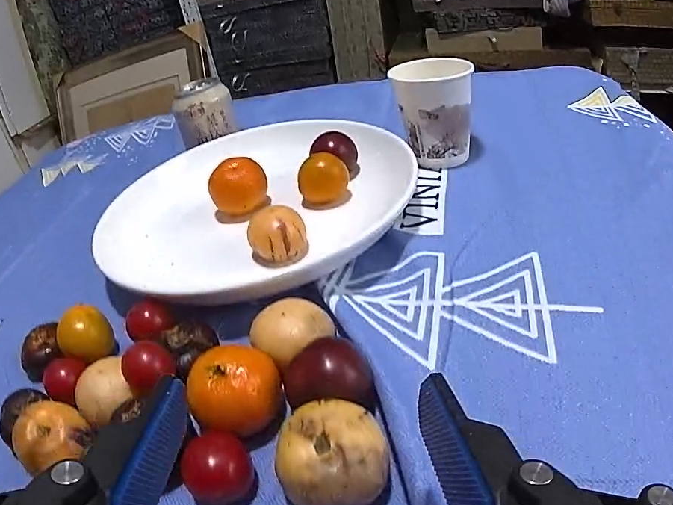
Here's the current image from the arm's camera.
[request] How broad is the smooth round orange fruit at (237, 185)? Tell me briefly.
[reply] 4.6 cm, roughly.
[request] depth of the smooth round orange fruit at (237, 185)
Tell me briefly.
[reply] Its depth is about 34.3 cm.
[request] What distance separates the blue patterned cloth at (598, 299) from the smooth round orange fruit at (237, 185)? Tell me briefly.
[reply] That's roughly 26.1 cm.
